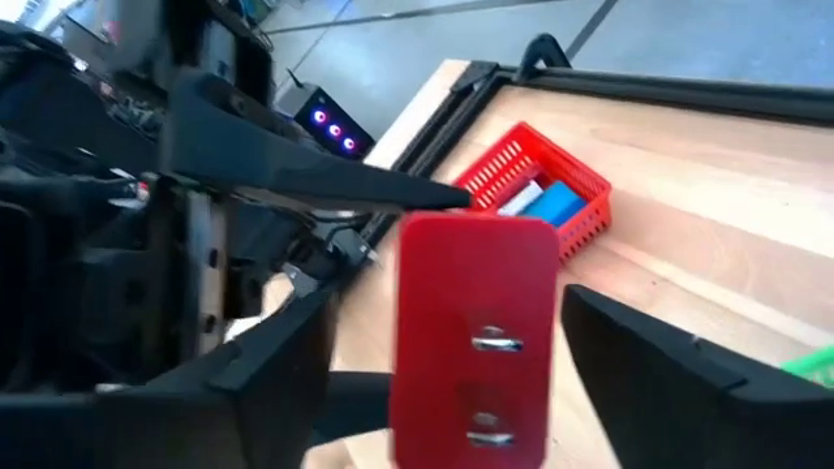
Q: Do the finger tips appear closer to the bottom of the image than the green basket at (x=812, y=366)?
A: No.
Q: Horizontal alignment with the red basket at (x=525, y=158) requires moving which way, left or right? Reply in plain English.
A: Aligning the TCP with the red basket at (x=525, y=158) requires a shift to the right.
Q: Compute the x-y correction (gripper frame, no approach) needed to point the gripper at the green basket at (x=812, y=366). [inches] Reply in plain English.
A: To line the gripper up with the green basket at (x=812, y=366) in its own frame, it should move 7.6 inches to the right and 3.4 inches down.
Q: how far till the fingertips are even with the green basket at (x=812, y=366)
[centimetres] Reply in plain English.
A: Moving straight along its axis, the tool tip reaches the level of the green basket at (x=812, y=366) after 8.2 centimetres.
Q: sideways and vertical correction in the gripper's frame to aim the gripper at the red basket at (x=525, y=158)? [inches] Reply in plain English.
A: Aligning the claw with the red basket at (x=525, y=158) in the gripper frame takes 4.4 inches to the right and 1.3 inches down.
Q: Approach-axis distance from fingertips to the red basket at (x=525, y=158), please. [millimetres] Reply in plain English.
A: Ignoring sideways offset, the red basket at (x=525, y=158) is ahead of the fingertips along the approach axis by 375 millimetres.
